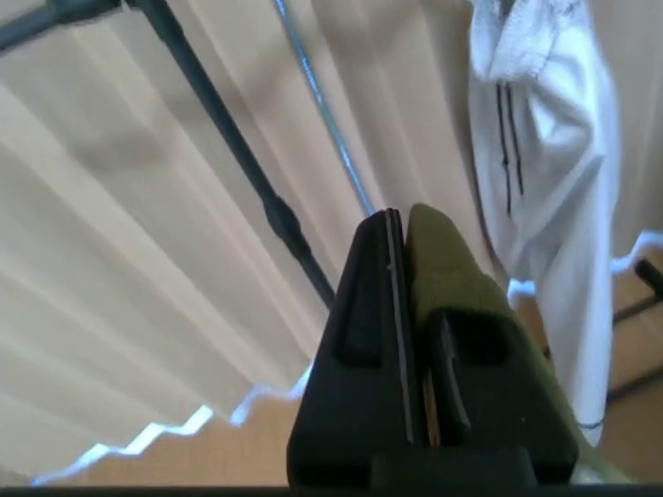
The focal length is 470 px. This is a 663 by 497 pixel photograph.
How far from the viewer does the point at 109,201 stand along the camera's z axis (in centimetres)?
79.6

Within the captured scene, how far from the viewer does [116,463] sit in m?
1.413

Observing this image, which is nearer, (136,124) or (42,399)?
(136,124)

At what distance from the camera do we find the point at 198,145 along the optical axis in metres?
0.744

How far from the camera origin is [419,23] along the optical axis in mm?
672

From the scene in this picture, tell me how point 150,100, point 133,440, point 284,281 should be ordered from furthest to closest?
1. point 133,440
2. point 284,281
3. point 150,100

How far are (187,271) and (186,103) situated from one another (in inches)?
14.65

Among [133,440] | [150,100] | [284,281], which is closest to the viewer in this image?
[150,100]

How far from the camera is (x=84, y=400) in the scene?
3.883 ft

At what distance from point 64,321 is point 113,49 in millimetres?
591

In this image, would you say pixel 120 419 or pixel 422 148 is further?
pixel 120 419

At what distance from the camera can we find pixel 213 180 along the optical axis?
79.4cm

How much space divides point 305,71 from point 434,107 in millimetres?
232

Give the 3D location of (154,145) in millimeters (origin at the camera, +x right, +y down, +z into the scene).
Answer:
(-273, -160, 741)

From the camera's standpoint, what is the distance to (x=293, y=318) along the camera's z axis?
1.098 m

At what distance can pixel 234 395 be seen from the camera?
1311 mm

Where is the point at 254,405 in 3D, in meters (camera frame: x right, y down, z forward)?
(-0.220, 0.457, 1.364)

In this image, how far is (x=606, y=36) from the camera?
2.279ft

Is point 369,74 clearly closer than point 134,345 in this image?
Yes

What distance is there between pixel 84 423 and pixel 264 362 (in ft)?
1.644

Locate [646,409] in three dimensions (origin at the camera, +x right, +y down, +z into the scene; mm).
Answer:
(721, 369, 991)

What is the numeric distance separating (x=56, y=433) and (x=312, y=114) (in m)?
1.107

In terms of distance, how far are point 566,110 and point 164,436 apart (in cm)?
142.9
